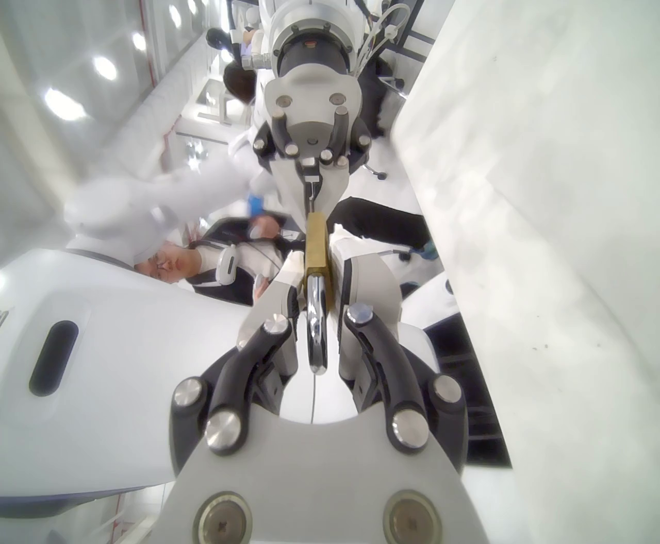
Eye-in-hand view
Q1. Say which is more distant from the camera: the steel shackle at pixel (317, 330) or the spot at pixel (93, 453). Answer in a sentence.
A1. When the steel shackle at pixel (317, 330) and the spot at pixel (93, 453) are compared by camera distance, the farther is the spot at pixel (93, 453).

Q2. Please verify whether the lens is less than 3.1 in from the spot at pixel (514, 459).
A2. No.

Q3. checking depth order, the spot at pixel (127, 100) or the spot at pixel (188, 338) nearer the camera? Answer in a sentence.
A3. Between the spot at pixel (188, 338) and the spot at pixel (127, 100), the nearer to the camera turns out to be the spot at pixel (188, 338).

Q4. What depth would a depth sensor at the camera report for the spot at pixel (196, 102)? Answer in a sentence.
A4. The picture puts the spot at pixel (196, 102) at a depth of 172.4 in.

